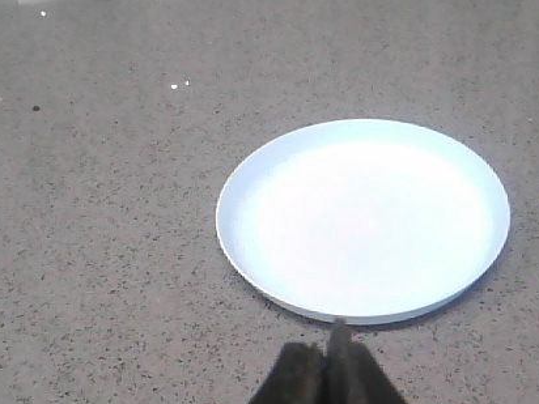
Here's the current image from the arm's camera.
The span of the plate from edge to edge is 18.1 centimetres.
